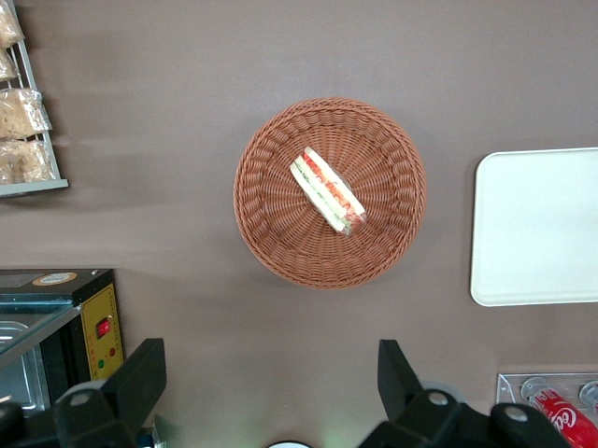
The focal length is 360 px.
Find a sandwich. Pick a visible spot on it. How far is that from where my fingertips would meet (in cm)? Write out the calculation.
Where the fingertips would meet: pixel (274, 344), depth: about 16.3 cm
Sandwich: pixel (327, 191), depth: about 51.6 cm
Ahead = object depth - fingertip depth = 51.6 - 16.3 = 35.3 cm
Right of the fingertips: about 4.9 cm
Down from the fingertips: about -10.5 cm
Straight-line distance = sqrt(ahead^2 + right^2 + down^2) = sqrt(35.3^2 + 4.9^2 + (-10.5)^2) = 37.2 cm
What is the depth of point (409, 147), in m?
0.534
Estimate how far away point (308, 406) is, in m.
0.691
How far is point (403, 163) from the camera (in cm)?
55.7
